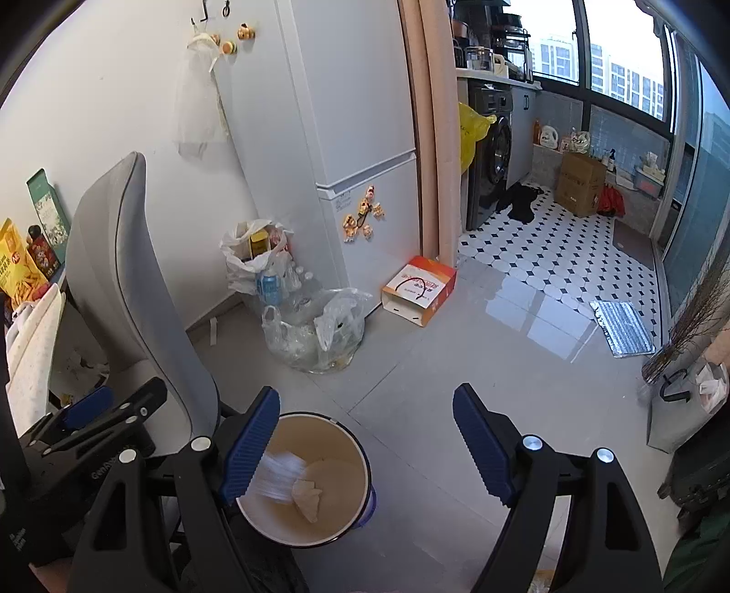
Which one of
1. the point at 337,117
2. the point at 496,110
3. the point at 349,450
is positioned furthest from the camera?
the point at 496,110

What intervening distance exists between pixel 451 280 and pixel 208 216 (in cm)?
105.6

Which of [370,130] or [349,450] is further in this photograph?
[370,130]

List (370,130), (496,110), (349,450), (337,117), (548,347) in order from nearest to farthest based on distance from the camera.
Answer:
1. (349,450)
2. (337,117)
3. (370,130)
4. (548,347)
5. (496,110)

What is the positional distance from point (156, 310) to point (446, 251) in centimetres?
107.3

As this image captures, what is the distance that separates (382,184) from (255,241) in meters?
0.527

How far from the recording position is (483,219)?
5.088ft

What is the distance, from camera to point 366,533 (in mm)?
605

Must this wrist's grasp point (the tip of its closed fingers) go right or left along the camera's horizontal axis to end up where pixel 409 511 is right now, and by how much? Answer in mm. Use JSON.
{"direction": "right", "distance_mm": 123}

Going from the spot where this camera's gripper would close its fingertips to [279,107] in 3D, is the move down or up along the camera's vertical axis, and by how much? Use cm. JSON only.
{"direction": "up", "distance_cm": 60.5}

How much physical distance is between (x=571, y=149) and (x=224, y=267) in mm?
2622

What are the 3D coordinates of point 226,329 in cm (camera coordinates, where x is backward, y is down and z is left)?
(-120.5, 7.7, 64.9)

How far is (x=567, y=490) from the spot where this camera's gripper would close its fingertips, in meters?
0.097

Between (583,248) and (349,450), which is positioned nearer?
(349,450)

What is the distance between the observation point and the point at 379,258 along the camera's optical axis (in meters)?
1.028

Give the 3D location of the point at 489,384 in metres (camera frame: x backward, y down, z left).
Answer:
(-0.877, 0.247, -0.428)

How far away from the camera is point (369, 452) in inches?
30.73

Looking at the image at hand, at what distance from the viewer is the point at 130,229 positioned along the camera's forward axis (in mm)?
273

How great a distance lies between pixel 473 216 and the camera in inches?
56.23

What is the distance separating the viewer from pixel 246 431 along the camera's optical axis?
0.080 m

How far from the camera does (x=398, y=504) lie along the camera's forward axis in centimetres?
65.8

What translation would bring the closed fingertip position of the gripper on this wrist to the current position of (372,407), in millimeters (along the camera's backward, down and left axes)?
(-755, 273, -23)

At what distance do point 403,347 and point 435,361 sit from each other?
0.137 metres

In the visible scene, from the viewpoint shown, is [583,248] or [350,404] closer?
[350,404]

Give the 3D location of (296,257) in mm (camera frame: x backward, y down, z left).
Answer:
(-1105, -226, 277)

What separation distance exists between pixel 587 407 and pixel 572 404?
72 mm

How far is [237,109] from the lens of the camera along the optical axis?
2.296 feet
